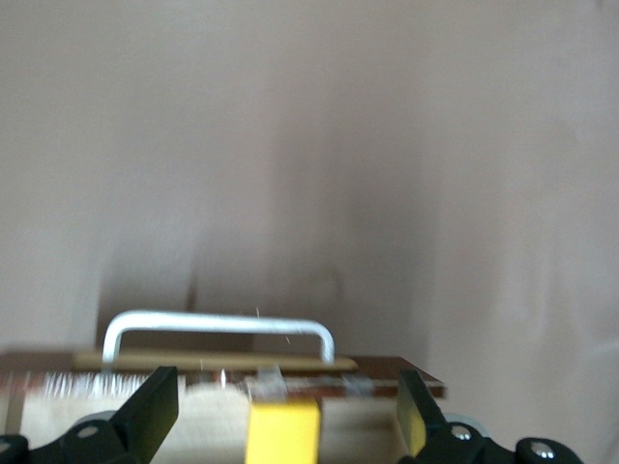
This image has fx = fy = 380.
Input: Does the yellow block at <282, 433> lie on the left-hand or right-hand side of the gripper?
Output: Left.
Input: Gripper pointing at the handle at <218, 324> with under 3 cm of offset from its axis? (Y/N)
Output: N.
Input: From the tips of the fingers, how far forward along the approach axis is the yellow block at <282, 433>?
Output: Roughly 9.1 cm.
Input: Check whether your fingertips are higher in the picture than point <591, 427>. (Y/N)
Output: Y.
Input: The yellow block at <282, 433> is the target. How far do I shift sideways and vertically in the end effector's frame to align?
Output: Left 1.1 cm and down 8.5 cm.
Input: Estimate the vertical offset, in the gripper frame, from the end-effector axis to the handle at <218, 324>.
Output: Down 3.0 cm.
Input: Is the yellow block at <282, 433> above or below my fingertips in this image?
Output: Below.
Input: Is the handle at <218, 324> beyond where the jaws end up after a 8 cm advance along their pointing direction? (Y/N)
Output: Y.
